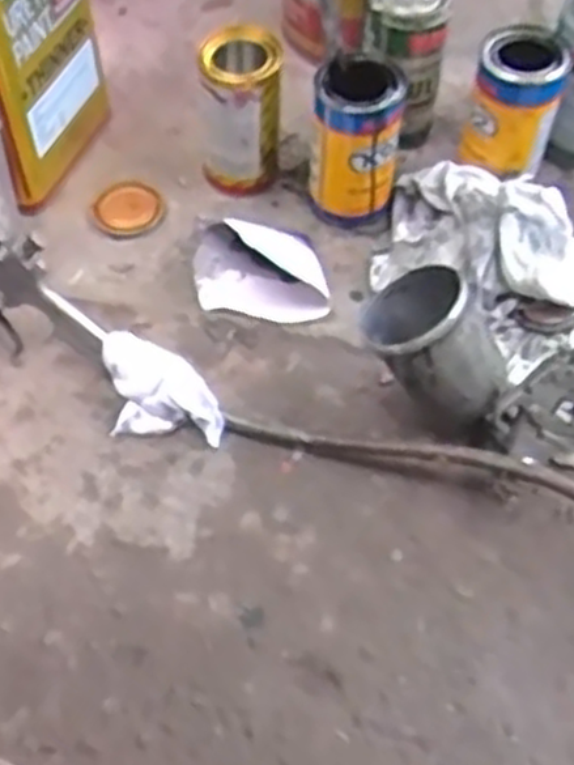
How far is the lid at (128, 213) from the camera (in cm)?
88.0
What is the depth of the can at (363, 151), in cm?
82.6
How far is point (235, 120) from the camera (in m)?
0.811
